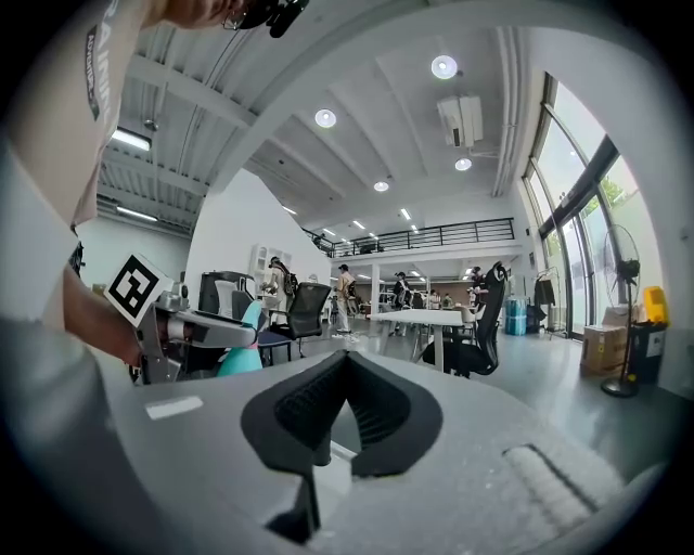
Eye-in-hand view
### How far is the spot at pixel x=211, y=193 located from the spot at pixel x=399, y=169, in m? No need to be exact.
6.06 m or so.

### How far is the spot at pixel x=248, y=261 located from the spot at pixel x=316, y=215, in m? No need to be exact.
6.09 m or so.

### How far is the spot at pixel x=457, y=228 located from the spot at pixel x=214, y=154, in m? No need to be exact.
6.62 m or so.

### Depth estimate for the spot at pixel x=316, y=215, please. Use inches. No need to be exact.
Depth: 331 in.

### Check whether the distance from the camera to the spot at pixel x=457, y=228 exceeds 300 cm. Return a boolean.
true

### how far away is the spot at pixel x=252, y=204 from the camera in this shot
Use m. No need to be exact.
3.15 m or so.

